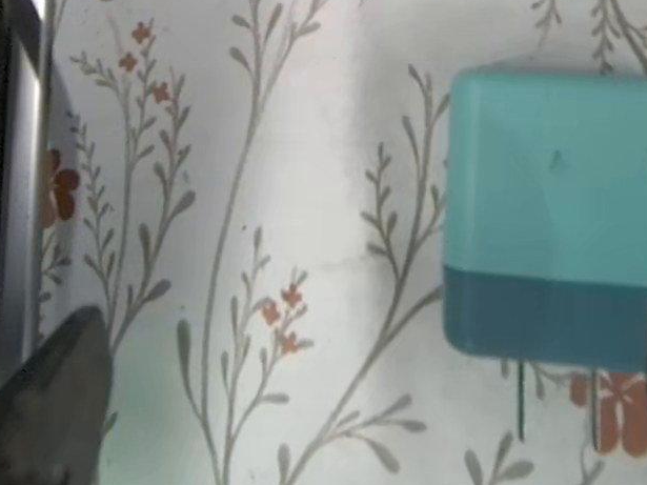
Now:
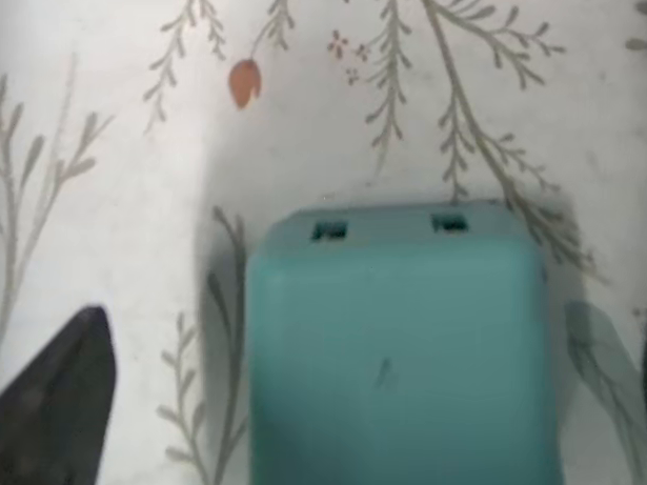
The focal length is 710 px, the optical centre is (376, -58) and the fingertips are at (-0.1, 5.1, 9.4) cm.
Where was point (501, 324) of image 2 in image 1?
out of view
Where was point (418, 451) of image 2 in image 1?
[579, 226]
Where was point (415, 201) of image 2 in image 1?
[570, 69]
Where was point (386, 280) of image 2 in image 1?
[558, 102]
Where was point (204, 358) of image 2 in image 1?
[398, 178]
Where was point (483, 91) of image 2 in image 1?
out of view
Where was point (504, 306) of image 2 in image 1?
out of view
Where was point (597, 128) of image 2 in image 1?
out of view
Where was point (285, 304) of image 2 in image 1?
[481, 104]
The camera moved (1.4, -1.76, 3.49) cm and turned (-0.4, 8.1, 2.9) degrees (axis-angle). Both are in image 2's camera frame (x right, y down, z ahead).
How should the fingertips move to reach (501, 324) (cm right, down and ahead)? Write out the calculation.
Match in image 1: out of view, so can't triangulate
Depth by eye: about 9.5 cm
Right of the camera: about 1.7 cm
Down from the camera: about 4.8 cm
From the fingertips = (right, down, depth) - fingertips = (1.7, 4.8, 9.5) - (-0.1, 5.1, 9.4) = (1.8, -0.3, 0.1) cm
Between the fingers? yes
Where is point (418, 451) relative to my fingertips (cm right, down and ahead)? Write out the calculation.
Match in image 1: (579, 226)
Lens distortion: small
With the camera's turn undone = (579, 226) rotated by (0.4, -8.1, -2.9) degrees = (487, 204)
Disparity in y = 204 - 451 = -247 px
Pixels from centre = 204 - (-58) = 262 px
Depth = (focal length * move down - pixels from centre * move ahead) / disparity = (710 * (-1.76) - 262 * 3.49) / (-247) = (-1249.6 - 914.38) / (-247) = -2163.98 / (-247) = 8.8 cm
Right of the camera: about 0.5 cm
Down from the camera: about 5.9 cm
From the fingertips = (right, down, depth) - fingertips = (0.5, 5.9, 8.8) - (-0.1, 5.1, 9.4) = (0.6, 0.8, -0.6) cm
Between the fingers? yes
